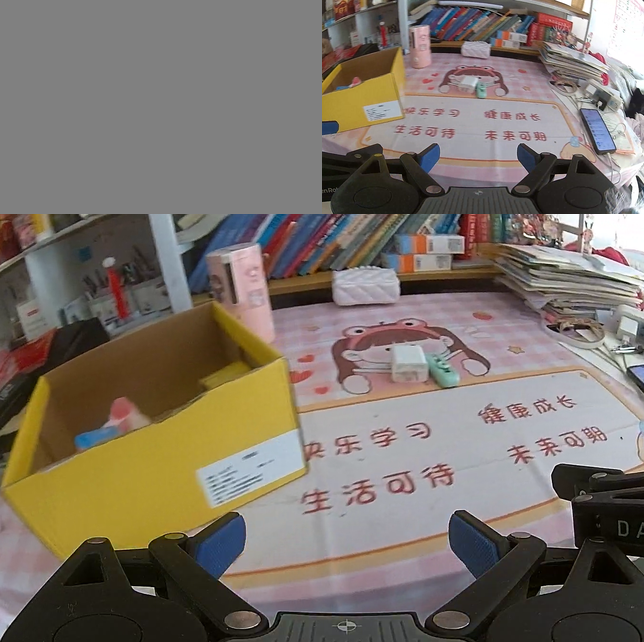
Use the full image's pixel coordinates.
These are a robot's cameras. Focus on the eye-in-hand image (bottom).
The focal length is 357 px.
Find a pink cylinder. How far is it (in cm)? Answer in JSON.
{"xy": [239, 289], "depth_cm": 45.8}
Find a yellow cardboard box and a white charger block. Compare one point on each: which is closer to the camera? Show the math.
Yellow cardboard box: pixel (156, 454), depth ≈ 21.9 cm
White charger block: pixel (409, 363), depth ≈ 41.0 cm
Comparison: 21.9 < 41.0
Closer: yellow cardboard box
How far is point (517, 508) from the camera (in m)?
0.268
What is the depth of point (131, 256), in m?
0.718
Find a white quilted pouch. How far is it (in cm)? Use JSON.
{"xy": [367, 284], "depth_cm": 60.6}
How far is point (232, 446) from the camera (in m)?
0.255
